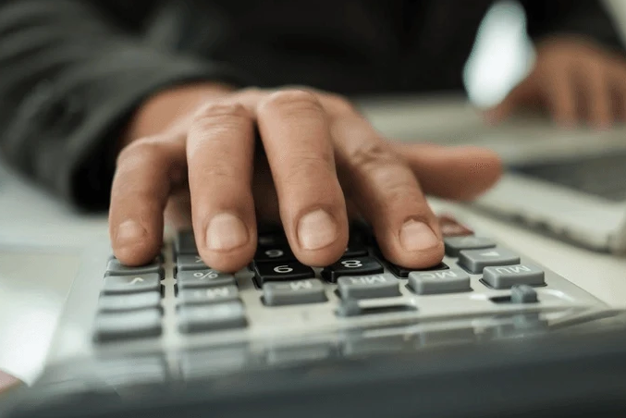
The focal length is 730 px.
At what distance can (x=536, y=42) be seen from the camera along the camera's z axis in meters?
1.01

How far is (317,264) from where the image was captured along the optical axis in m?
0.27

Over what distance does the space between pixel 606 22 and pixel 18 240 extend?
824mm

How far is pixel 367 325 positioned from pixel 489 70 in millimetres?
1796

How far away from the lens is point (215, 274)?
28 centimetres

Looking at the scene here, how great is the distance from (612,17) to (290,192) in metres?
0.85

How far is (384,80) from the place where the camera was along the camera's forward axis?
94 centimetres

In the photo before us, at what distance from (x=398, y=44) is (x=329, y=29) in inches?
4.4

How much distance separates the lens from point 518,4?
3.52 ft

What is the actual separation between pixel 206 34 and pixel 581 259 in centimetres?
61

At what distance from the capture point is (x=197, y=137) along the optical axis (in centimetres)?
33

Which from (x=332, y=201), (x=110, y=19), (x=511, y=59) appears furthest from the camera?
(x=511, y=59)

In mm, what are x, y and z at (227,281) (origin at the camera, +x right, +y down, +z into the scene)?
(-30, 26, 264)

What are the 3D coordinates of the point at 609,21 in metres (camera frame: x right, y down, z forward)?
(0.41, -0.26, 0.96)

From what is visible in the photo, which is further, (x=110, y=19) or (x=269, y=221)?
(x=110, y=19)

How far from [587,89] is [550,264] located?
1.68 feet

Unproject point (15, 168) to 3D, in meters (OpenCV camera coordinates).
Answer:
(-0.23, -0.03, 0.59)

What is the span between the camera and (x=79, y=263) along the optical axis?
391 millimetres

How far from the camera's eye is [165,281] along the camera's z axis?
0.92 ft

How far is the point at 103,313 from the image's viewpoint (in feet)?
0.76

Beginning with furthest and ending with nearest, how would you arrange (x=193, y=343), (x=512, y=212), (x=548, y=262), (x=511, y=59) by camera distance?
(x=511, y=59) → (x=512, y=212) → (x=548, y=262) → (x=193, y=343)

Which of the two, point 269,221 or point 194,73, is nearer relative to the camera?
point 269,221
